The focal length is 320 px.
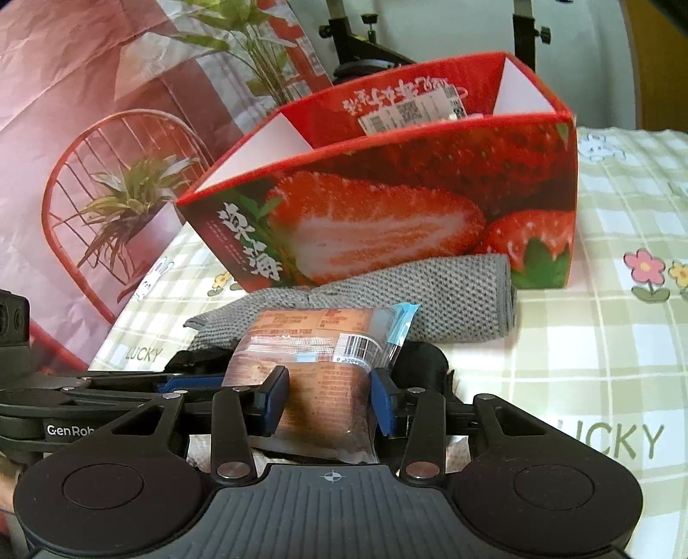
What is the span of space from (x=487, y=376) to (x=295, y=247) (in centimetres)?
17.0

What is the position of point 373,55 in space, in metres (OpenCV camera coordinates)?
(0.146, -0.794, 0.811)

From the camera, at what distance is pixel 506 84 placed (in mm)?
228

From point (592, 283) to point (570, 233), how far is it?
0.059 meters

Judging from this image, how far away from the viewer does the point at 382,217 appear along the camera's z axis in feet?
0.650

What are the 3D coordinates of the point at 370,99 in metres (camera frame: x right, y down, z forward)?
(0.050, -0.241, 0.329)

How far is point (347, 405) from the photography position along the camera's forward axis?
139 millimetres

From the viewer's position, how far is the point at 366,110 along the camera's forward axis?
1.124ft

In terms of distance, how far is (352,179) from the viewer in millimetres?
183

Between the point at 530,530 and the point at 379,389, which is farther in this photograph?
the point at 379,389

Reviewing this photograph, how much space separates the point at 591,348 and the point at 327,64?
1187 millimetres

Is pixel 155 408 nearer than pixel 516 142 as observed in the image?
Yes

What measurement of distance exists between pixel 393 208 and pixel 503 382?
0.127 m

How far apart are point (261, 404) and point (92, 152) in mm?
656

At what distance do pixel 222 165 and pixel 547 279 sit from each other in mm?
313

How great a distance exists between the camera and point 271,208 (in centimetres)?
22.5

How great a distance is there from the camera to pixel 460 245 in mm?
193

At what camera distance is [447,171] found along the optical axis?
15.6cm

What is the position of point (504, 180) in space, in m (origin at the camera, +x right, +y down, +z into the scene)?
(0.094, -0.064, 0.145)

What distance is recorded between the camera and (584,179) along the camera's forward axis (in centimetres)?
23.5

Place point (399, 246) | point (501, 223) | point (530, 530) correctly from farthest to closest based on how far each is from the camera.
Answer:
point (399, 246) > point (501, 223) > point (530, 530)

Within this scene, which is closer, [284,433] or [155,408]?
[155,408]

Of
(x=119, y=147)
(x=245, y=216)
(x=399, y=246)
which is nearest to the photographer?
(x=399, y=246)
